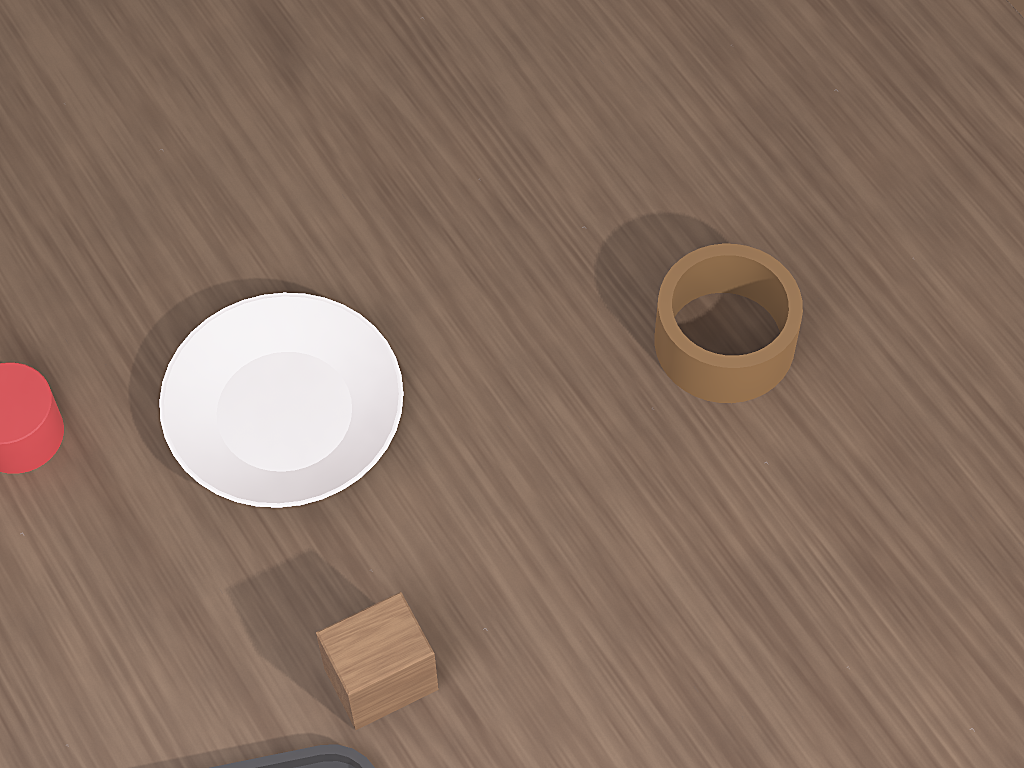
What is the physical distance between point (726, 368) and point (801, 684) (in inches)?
8.12

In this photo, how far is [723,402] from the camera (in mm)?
1435

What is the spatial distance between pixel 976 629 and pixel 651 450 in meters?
0.235

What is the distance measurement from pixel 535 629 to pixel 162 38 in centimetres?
53.5

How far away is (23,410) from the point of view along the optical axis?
4.552 ft

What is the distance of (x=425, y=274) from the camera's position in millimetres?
1485

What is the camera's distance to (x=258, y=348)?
145.1cm

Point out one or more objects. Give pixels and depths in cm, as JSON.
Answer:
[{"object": "plate", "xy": [281, 400], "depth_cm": 143.5}]

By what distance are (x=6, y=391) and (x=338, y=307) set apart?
0.222m

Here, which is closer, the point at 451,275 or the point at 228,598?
the point at 228,598

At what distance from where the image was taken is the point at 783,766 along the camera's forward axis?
4.318 ft

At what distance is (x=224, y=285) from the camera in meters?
1.482

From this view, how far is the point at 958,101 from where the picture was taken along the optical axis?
1.550 meters

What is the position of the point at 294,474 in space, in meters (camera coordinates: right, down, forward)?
(-0.141, 0.058, 1.406)

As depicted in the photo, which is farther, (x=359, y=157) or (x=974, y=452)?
(x=359, y=157)

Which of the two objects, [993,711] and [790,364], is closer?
[993,711]

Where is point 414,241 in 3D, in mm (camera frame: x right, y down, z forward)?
(-67, -98, 1498)

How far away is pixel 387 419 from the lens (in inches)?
55.50
